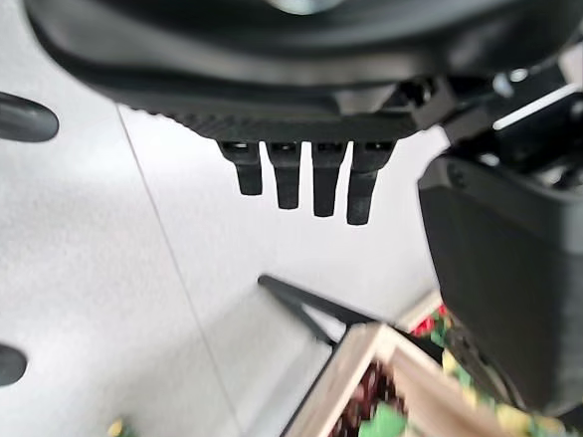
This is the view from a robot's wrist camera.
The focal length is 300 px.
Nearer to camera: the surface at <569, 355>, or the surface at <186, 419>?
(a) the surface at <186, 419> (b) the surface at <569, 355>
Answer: b
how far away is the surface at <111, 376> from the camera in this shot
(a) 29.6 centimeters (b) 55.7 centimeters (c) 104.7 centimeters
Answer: b
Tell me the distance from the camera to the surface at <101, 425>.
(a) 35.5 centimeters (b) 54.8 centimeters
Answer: b
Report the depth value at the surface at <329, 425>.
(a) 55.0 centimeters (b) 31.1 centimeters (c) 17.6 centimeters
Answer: b
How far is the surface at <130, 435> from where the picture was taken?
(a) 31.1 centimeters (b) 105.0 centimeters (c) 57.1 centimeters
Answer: c
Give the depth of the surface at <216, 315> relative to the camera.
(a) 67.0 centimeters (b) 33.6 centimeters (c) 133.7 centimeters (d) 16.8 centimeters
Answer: a
